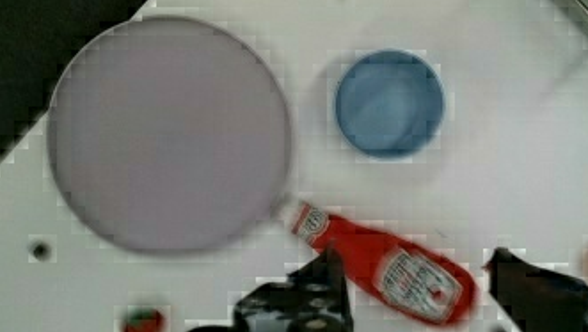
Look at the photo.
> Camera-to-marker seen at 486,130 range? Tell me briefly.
I don't see a marker.
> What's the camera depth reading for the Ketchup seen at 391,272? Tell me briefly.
52.1 cm from the camera.
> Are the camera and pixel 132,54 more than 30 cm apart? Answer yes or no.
Yes
